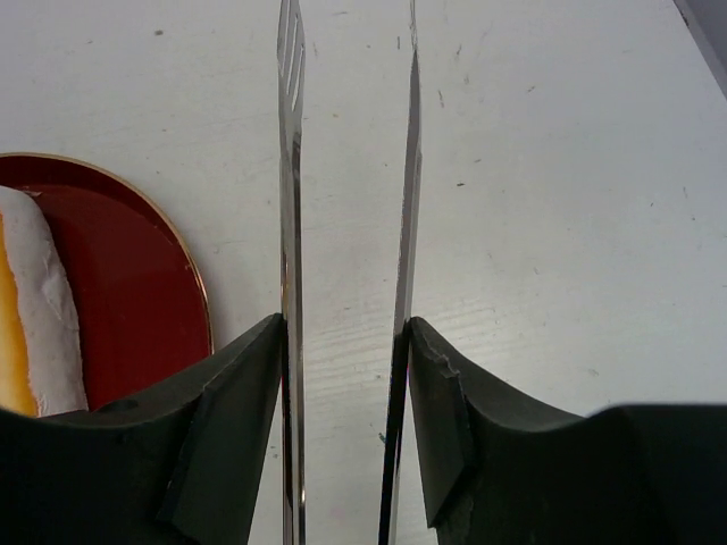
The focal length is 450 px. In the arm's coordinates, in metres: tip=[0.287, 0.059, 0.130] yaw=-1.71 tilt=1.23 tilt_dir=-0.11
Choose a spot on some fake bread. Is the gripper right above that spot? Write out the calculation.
Fake bread: pixel (41, 375)
Going straight down, the gripper lands at: (371, 374)
Gap right in the picture ≈ -0.173 m
Gap up in the picture ≈ -0.005 m
Picture right, in the arm's axes = (cos(yaw), sin(yaw)) = (cos(-1.71), sin(-1.71)) = (-0.139, -0.990)
Picture up, in the arm's axes = (-sin(yaw), cos(yaw)) = (0.990, -0.139)
Move = gap right · picture right + gap up · picture up = -0.173 · (-0.139, -0.990) + (-0.005) · (0.990, -0.139) = (0.019, 0.172) m
New position = tip + move = (0.287, 0.059) + (0.019, 0.172) = (0.306, 0.231) m
Length of the move = √(0.019² + 0.172²) = 0.173 m
Lined up (within 0.02 m)? 0.173 ≥ 0.02, so no
